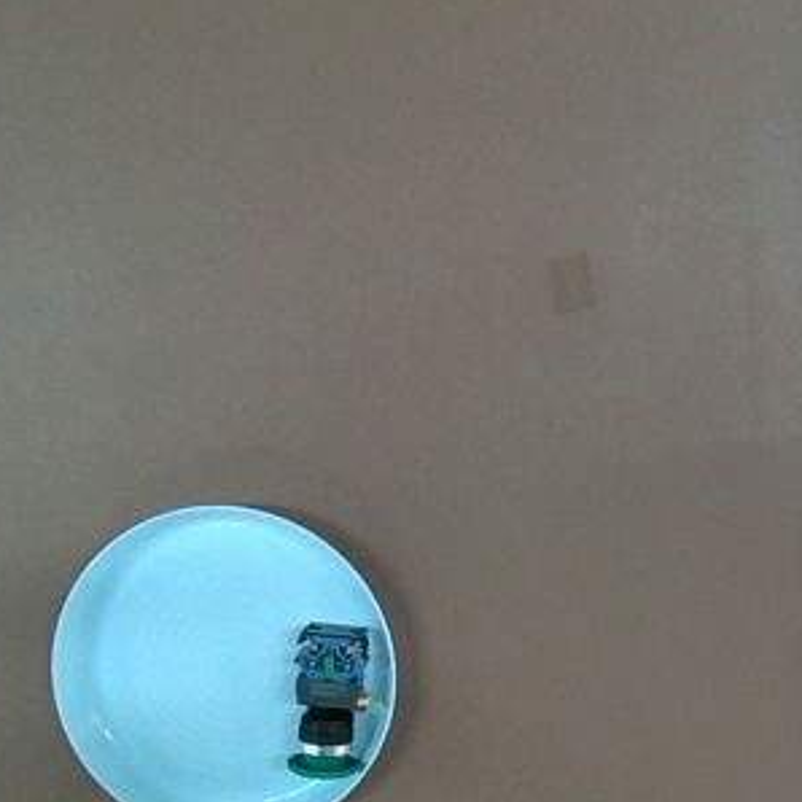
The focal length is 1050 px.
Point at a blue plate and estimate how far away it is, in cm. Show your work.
Pixel: (173, 666)
Edges: (52, 672), (394, 672)
Size in the image = 394 - 52 = 342 px
True size ~ 18.2 cm
Depth = focal length * true size / size in the image = 1050 * 18.2 / 342 = 55.9 cm
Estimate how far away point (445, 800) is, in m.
0.581
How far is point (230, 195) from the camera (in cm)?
54.1
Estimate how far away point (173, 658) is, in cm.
56.8
